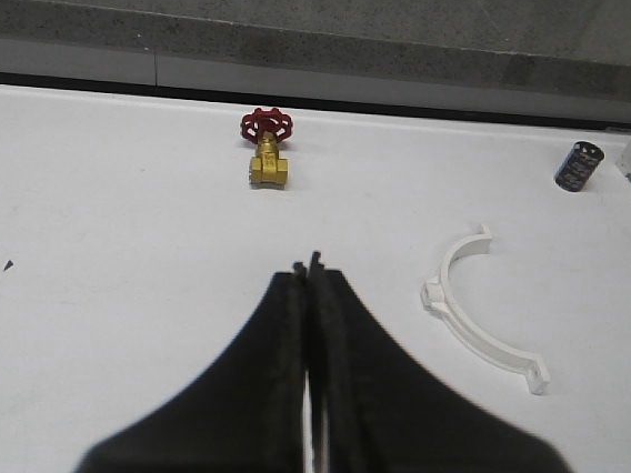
### Length of the black cylinder @ (586,156) (longest side)? In millimeters, please.
54

### For this image, determine the depth of the black cylinder @ (586,156). In millimeters, please.
554

